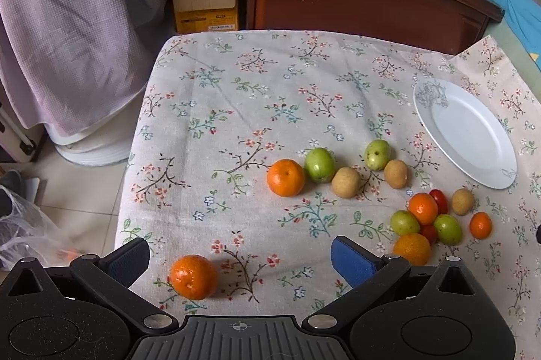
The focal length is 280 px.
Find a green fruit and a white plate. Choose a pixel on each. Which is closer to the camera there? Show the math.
Green fruit: at (318, 161), depth ≈ 24.6 cm
White plate: at (458, 122), depth ≈ 31.8 cm
Depths: 24.6 < 31.8
Closer to the camera: green fruit
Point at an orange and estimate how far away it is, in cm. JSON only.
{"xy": [193, 276], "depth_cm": 18.0}
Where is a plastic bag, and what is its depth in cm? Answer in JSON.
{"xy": [40, 244], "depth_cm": 37.7}
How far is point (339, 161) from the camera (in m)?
0.276
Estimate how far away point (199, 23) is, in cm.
52.0
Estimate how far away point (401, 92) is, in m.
0.347
